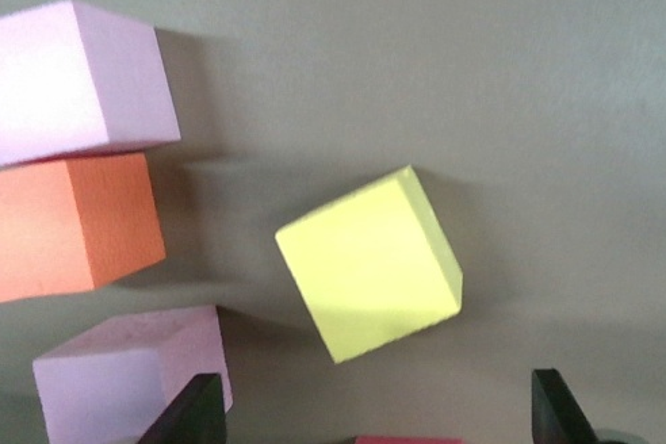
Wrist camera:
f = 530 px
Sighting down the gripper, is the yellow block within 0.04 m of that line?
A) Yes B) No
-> A
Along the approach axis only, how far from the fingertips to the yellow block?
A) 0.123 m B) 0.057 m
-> B
